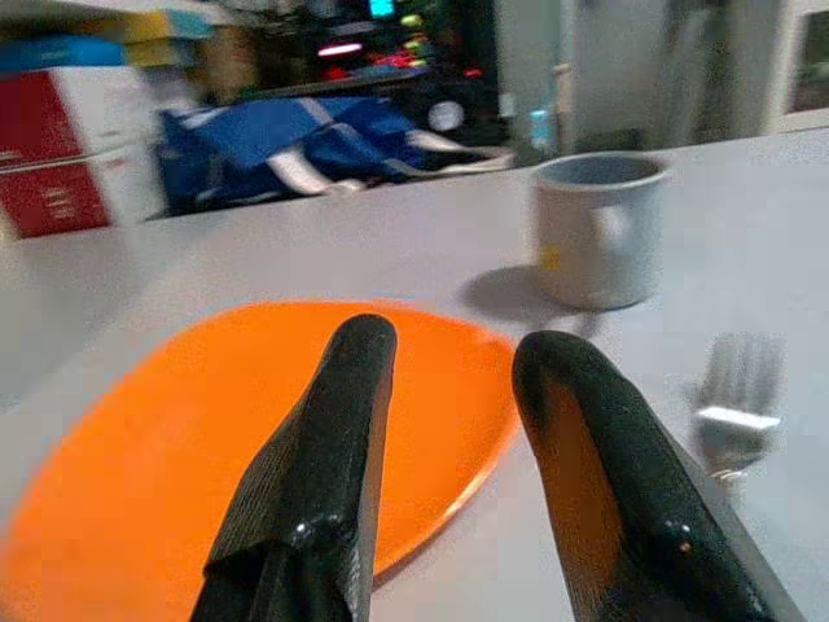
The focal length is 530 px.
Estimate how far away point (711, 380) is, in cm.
24.5
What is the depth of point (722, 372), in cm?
24.9
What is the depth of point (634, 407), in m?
0.071
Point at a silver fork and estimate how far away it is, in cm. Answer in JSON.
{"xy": [738, 426], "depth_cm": 21.8}
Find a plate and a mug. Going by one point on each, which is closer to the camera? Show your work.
Plate: at (113, 528), depth ≈ 20.8 cm
Mug: at (597, 200), depth ≈ 28.1 cm
Comparison: 20.8 < 28.1
Answer: plate
